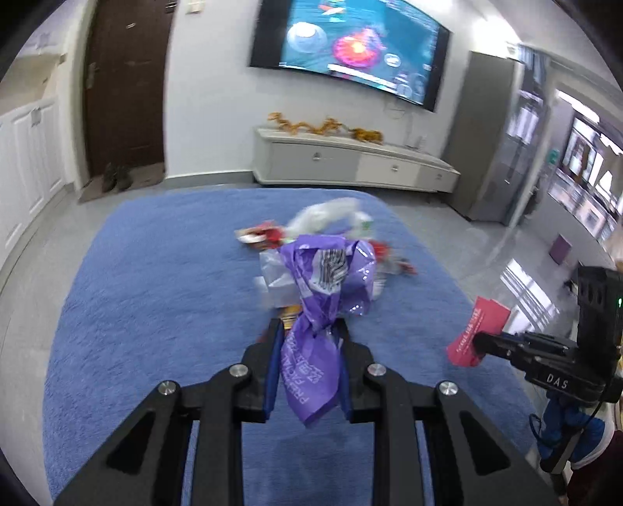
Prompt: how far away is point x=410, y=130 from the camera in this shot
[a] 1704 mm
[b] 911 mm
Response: [a]

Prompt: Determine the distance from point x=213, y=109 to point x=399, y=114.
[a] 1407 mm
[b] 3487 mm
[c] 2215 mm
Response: [a]

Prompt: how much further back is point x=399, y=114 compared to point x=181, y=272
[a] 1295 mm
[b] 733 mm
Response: [a]

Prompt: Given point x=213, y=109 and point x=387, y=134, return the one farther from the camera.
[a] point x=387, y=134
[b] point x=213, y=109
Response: [a]

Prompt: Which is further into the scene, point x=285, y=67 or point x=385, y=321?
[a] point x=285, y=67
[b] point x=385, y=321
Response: [a]

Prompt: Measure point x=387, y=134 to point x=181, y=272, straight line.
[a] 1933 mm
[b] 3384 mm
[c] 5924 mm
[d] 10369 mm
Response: [a]

